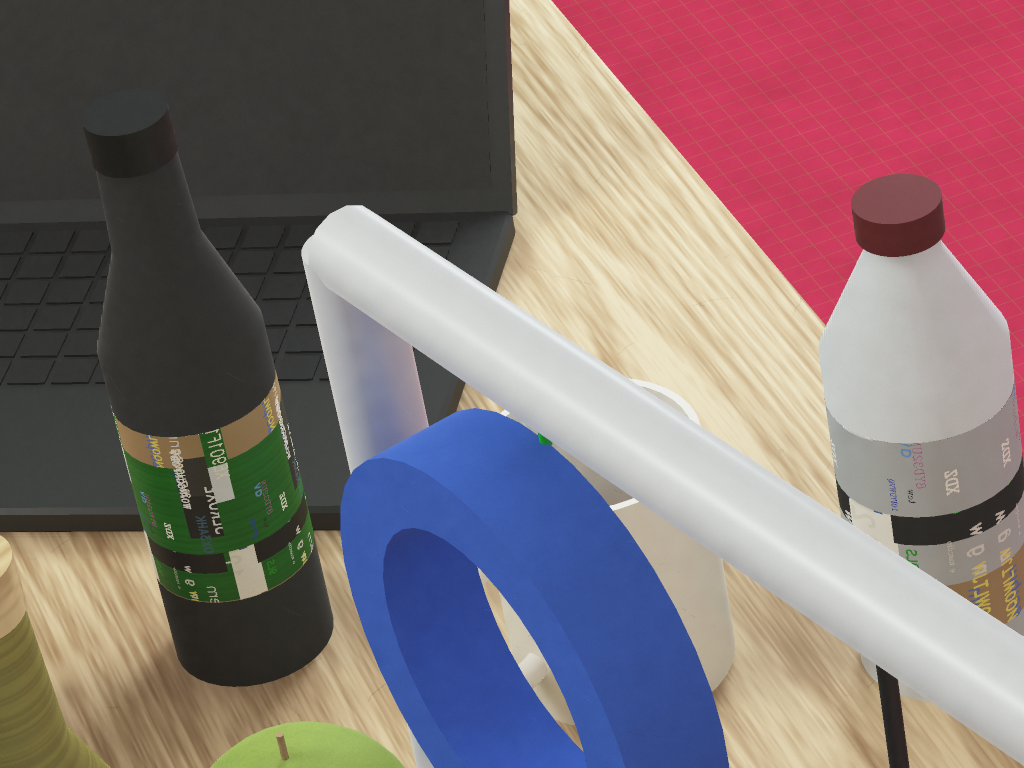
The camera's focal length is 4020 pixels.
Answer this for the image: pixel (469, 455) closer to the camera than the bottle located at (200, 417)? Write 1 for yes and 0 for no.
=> 1
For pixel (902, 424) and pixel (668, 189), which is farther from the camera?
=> Pixel (668, 189).
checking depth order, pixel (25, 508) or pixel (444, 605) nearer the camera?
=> Pixel (444, 605).
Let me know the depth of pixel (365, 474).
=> 0.86 metres.
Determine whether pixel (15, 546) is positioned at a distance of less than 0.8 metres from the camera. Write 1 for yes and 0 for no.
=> 0
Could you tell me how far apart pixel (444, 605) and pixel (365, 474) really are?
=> 0.05 metres.
